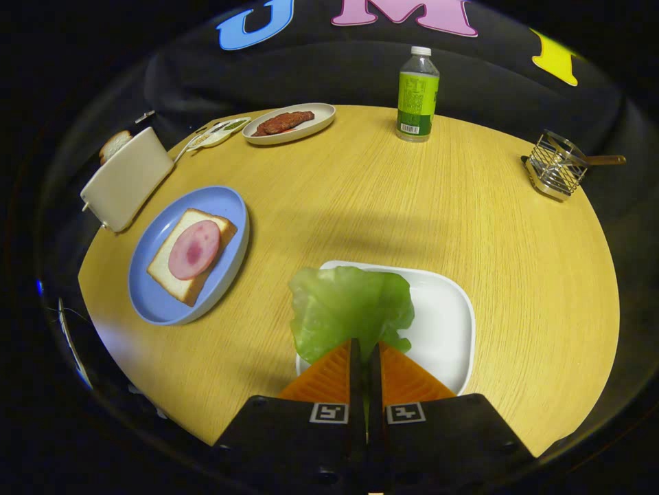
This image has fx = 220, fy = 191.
| depth reading for the leafy greens located at (344,309) | 6.1 in |
| sensor-to-green-labelled bottle located at (417,93) distance | 9.4 in |
| 3D distance between the white tray located at (447,324) and the point at (347,104) | 25.9 in |
| Distance (the green-labelled bottle located at (417,93), the point at (429,331)) | 14.1 in |
| estimated depth of the round wooden table located at (403,206) | 10.0 in |
| the small dish located at (219,133) farther than the point at (403,320) by | 12.3 in |
